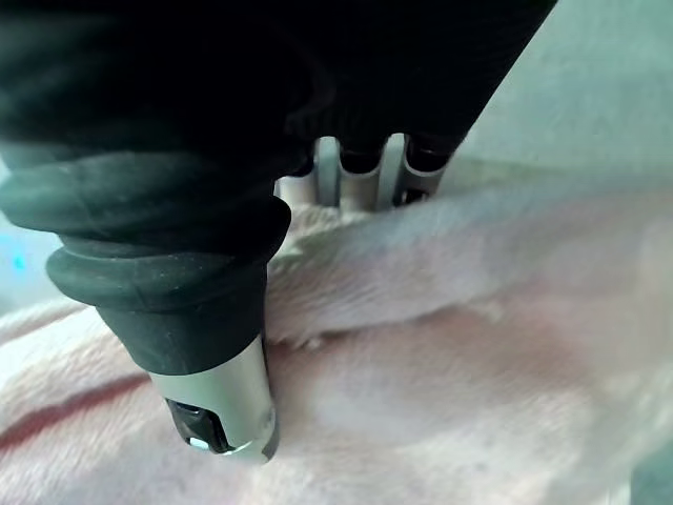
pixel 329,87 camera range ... 0.060 meters
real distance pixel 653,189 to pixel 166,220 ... 0.179 meters
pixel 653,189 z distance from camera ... 0.129 meters
